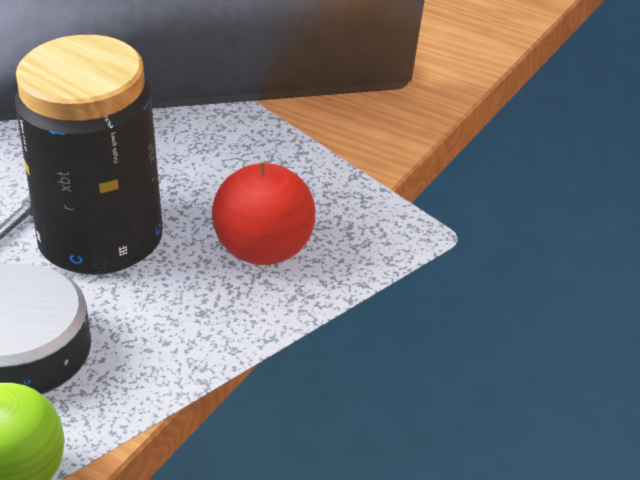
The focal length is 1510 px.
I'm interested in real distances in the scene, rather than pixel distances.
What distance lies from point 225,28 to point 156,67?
0.059 m

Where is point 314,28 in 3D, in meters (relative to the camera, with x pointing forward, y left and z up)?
(1.004, 0.004, 0.141)

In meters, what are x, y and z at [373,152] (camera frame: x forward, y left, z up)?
(1.015, -0.036, 0.059)

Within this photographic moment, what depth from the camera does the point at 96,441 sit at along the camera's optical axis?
31.82 inches

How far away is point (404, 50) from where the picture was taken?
103.8cm

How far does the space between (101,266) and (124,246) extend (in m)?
0.019

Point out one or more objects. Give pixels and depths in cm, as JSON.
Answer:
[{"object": "laptop", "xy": [229, 45], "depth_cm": 100.8}]

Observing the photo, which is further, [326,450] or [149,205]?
[326,450]

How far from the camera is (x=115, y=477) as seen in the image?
2.596 feet

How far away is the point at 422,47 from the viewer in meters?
1.120

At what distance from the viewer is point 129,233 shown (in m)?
0.898

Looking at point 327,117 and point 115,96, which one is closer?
point 115,96

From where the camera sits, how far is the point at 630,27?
2430 mm

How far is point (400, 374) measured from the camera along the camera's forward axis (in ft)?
5.928

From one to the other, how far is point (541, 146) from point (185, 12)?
1268 mm

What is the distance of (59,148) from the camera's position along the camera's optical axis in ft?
2.793

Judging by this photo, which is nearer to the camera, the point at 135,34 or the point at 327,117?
the point at 135,34

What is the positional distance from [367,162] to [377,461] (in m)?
0.755
